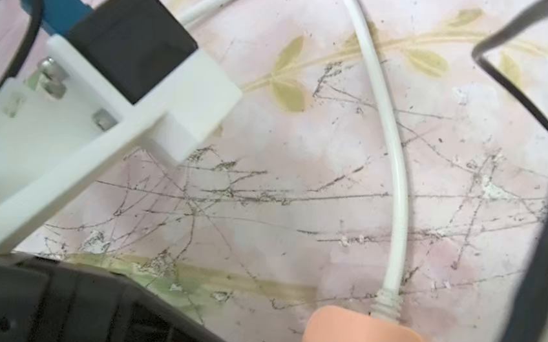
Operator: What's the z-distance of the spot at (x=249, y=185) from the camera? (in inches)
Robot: 9.6 inches
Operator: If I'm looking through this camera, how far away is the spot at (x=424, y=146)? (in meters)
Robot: 0.206 meters
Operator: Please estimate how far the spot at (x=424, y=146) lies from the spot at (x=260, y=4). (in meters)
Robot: 0.150 meters
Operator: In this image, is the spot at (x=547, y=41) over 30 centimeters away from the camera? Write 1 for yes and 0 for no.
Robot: 0
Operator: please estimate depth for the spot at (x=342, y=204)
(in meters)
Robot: 0.215 meters
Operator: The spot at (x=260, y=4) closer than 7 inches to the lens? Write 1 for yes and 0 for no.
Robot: 0
